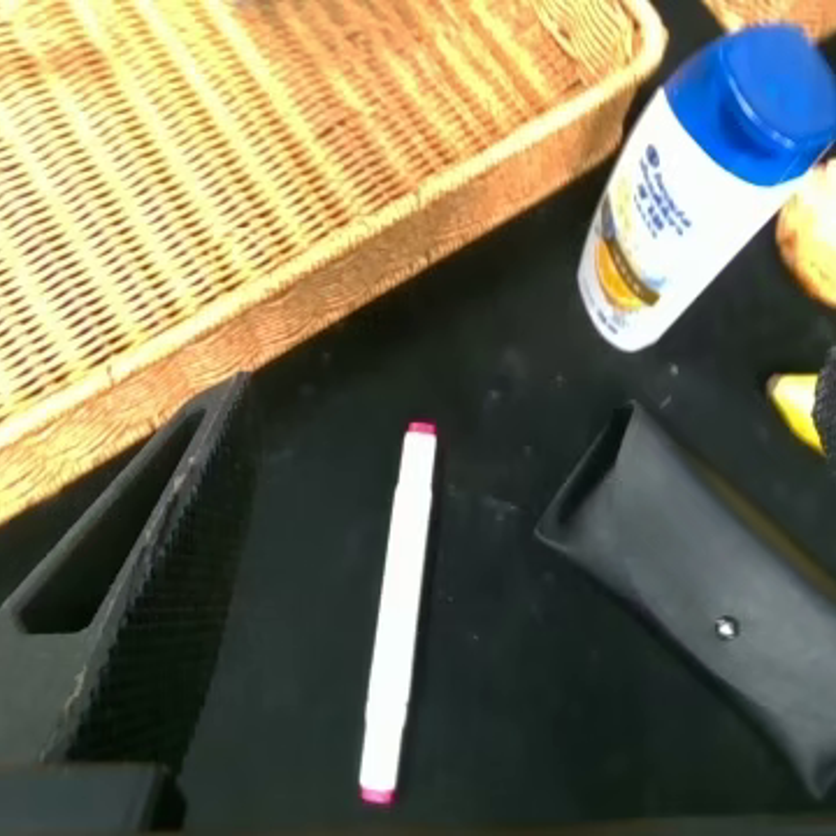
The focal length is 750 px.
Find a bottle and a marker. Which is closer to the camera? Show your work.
Bottle: at (737, 128), depth: about 20.9 cm
Marker: at (386, 709), depth: about 30.1 cm
Comparison: 20.9 < 30.1
Closer to the camera: bottle
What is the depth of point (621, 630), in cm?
32.4
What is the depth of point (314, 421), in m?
0.336
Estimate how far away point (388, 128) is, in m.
0.369
